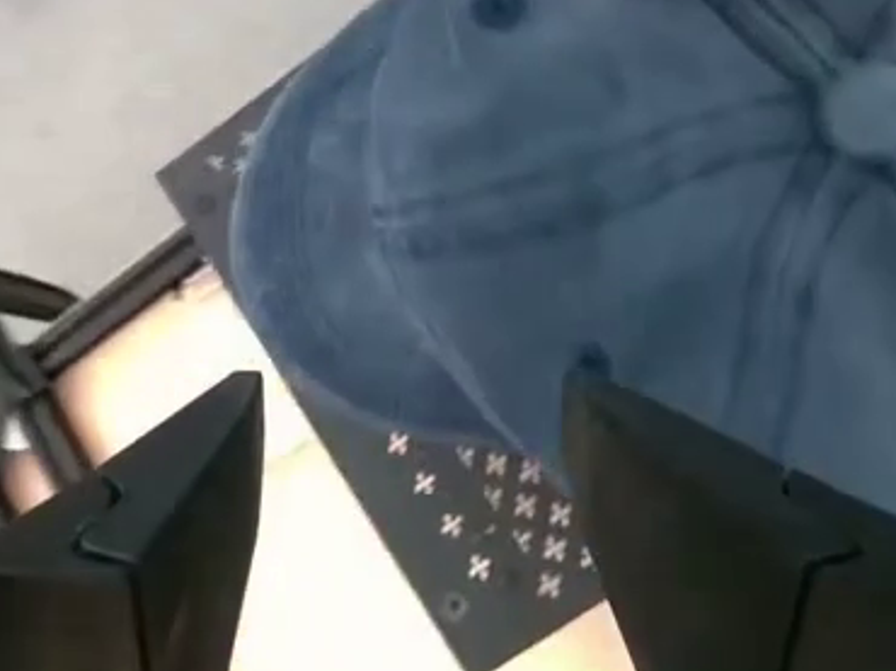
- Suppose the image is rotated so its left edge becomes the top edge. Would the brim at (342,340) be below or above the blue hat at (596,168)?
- Above
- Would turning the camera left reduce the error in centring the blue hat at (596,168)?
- No
